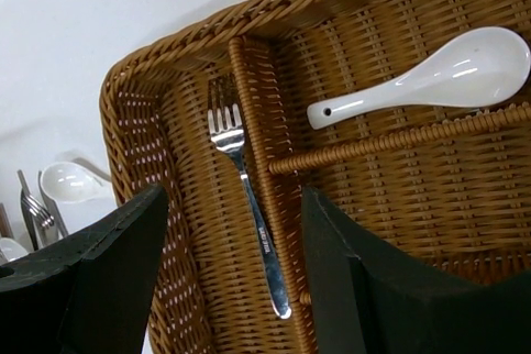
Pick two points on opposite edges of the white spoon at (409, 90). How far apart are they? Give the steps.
Actual size ≈ 13.5 cm
Edges: (310, 124), (529, 51)
Size in the image = √((529 − 310)² + (124 − 51)²) = 231 px
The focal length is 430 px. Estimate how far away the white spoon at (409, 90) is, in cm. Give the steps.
Depth = focal length × actual size ÷ size in the image = 430 × 13.5 ÷ 231 = 25.1 cm
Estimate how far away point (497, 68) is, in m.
0.23
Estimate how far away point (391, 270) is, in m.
0.08
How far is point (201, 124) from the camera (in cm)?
34.9
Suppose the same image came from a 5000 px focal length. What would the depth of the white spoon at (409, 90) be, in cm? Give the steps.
Depth = focal length × actual size ÷ size in the image = 5000 × 13.5 ÷ 231 = 292.2 cm
